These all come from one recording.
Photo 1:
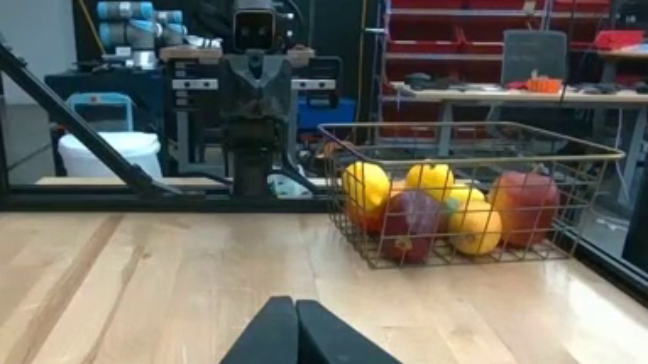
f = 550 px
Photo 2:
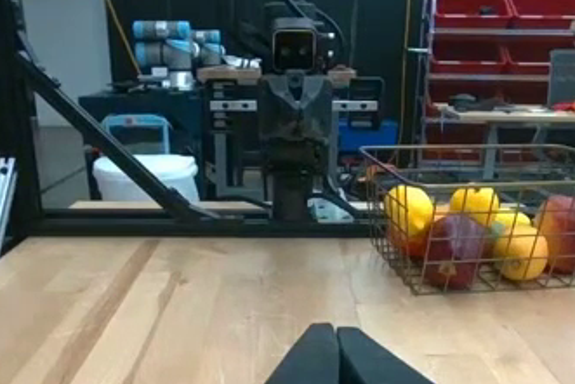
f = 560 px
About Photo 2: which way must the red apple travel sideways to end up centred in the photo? Left.
